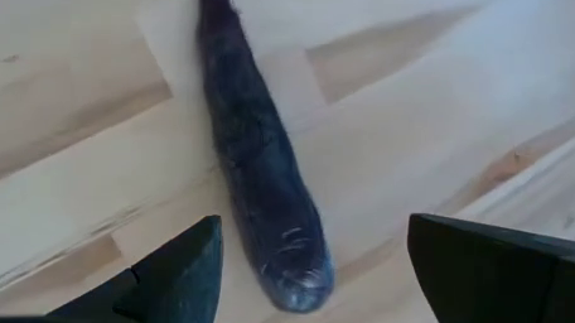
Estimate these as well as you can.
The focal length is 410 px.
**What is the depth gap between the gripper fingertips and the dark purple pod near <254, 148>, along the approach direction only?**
About 0.074 m, forward only.

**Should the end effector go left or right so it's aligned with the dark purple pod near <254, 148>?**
I'm going with left.

